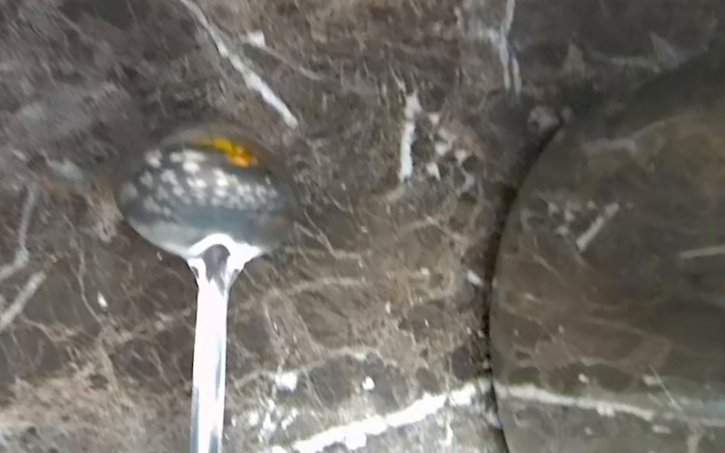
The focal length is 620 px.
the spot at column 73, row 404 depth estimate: 23cm.
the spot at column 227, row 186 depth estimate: 23cm.
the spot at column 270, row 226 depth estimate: 23cm.
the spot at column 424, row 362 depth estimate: 28cm.
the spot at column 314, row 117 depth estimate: 28cm.
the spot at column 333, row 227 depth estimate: 28cm.
